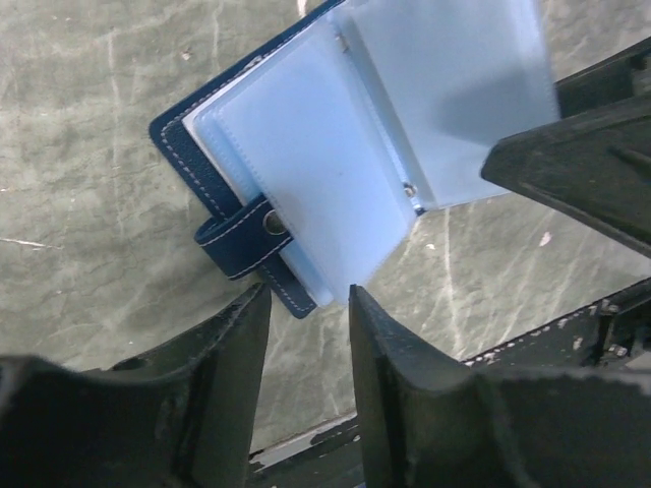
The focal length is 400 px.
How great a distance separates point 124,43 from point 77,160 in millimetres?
40

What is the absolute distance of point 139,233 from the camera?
142 millimetres

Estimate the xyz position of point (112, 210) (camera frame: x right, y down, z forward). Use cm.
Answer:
(-7.3, -1.2, 13.6)

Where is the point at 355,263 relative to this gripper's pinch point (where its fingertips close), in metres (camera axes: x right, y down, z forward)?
(0.012, -0.011, 0.023)

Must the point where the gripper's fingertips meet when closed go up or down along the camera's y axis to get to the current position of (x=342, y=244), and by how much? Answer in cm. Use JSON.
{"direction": "up", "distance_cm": 2.0}

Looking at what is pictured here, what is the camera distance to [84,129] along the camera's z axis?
0.410ft

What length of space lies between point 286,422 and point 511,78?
7.30 inches

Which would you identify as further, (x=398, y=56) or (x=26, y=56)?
(x=398, y=56)

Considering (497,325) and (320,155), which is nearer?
(320,155)

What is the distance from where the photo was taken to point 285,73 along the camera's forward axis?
13.6cm

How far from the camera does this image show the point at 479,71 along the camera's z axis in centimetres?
14.2

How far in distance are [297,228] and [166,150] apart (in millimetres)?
53

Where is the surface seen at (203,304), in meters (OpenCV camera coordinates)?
(-0.049, 0.024, 0.163)

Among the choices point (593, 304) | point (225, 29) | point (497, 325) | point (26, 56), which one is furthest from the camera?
point (593, 304)

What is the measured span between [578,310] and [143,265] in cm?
32.4

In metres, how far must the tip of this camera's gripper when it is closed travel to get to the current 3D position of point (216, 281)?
0.047

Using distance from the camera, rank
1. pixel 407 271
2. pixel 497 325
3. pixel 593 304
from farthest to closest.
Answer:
pixel 593 304, pixel 497 325, pixel 407 271

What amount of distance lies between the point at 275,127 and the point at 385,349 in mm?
88

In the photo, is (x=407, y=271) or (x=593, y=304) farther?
(x=593, y=304)

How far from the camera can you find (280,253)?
0.522ft

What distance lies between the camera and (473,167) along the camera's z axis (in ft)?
0.545

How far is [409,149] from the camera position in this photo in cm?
16.9

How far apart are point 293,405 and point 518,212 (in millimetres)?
173

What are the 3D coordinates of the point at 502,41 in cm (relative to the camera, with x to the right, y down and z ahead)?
(6.1, -7.0, 13.5)

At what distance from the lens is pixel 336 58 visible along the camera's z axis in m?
0.145

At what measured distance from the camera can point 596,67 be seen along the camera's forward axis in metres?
0.136

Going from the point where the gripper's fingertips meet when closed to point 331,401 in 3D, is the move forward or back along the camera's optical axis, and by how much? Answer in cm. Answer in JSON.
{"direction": "forward", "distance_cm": 6.6}
